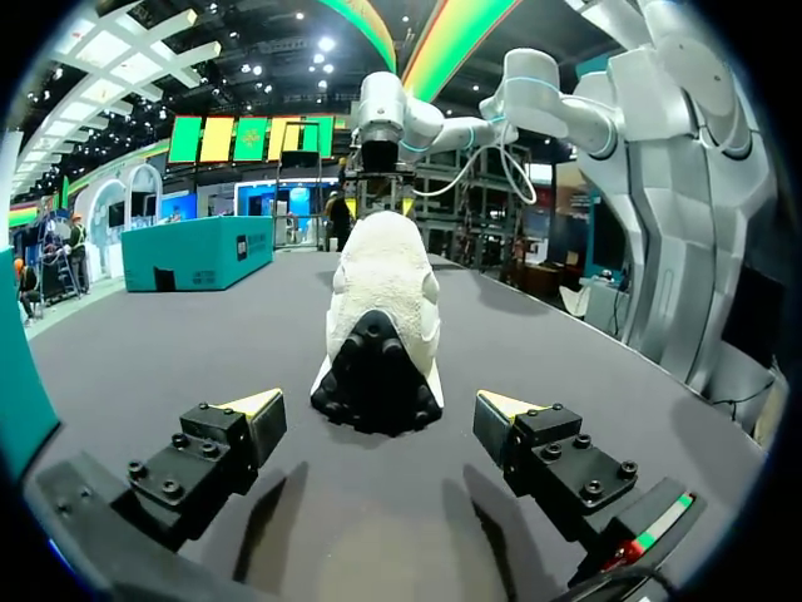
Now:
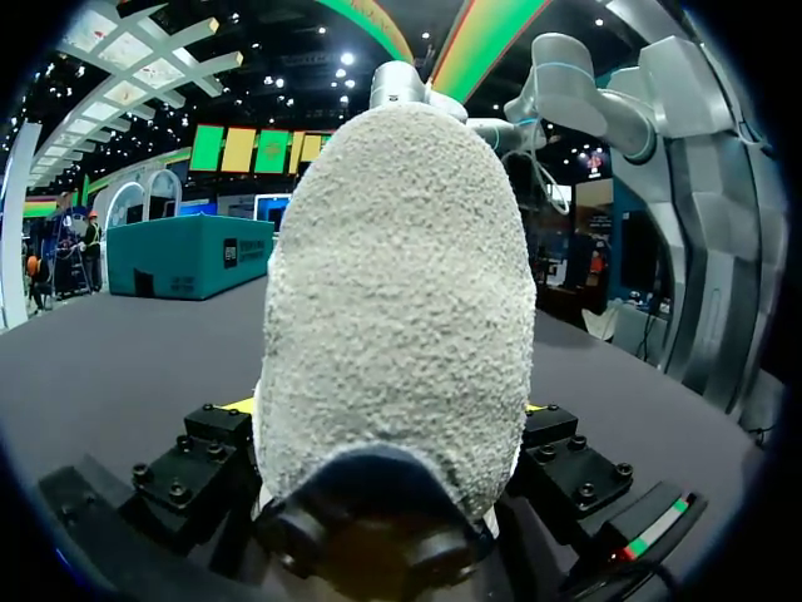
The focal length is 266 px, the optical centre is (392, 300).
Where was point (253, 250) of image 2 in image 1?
[258, 243]
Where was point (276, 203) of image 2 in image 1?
[255, 191]
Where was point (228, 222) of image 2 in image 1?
[239, 221]
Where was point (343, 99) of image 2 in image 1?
[322, 84]
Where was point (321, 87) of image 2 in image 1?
[299, 72]
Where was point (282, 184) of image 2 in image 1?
[261, 171]
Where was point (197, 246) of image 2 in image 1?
[217, 244]
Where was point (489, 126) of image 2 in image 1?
[464, 126]
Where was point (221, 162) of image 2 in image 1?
[199, 152]
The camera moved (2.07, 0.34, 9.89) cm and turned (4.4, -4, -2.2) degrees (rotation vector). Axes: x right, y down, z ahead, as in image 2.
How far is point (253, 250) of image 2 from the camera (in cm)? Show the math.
In image 1: (258, 243)
Lens distortion: too large to triangulate
Estimated depth: about 54.6 cm
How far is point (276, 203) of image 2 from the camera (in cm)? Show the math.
In image 1: (255, 191)
Lens distortion: too large to triangulate
Estimated depth: about 444.3 cm
